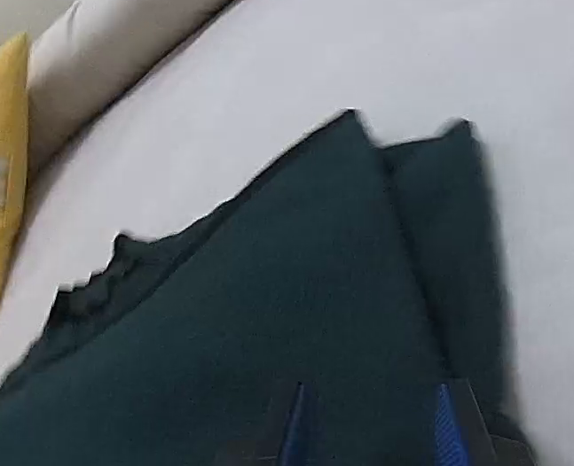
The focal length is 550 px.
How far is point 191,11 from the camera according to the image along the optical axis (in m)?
0.578

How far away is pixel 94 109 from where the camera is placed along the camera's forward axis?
2.215 feet

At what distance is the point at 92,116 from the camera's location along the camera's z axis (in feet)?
2.250

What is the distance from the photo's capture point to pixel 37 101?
2.135ft

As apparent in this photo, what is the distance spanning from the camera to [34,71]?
62.7 centimetres
